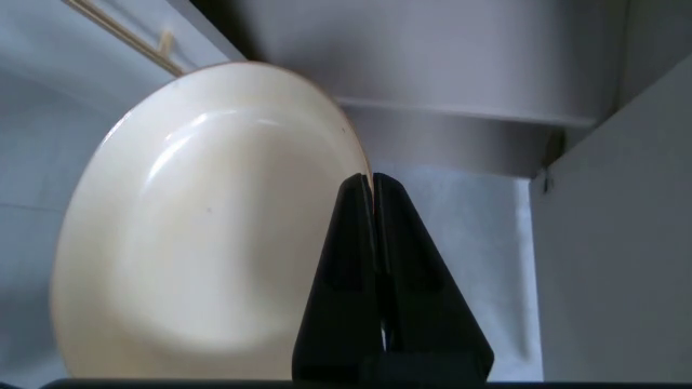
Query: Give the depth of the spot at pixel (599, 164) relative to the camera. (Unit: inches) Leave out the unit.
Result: 15.5
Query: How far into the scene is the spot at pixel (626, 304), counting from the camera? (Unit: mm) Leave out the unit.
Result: 339
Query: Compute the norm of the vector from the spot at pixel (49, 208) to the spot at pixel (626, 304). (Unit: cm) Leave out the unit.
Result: 88.6
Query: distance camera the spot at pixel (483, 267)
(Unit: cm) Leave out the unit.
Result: 78.3
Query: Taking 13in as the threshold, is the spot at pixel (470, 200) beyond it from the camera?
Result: Yes
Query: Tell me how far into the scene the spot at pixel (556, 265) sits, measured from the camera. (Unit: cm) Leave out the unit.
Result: 53.8
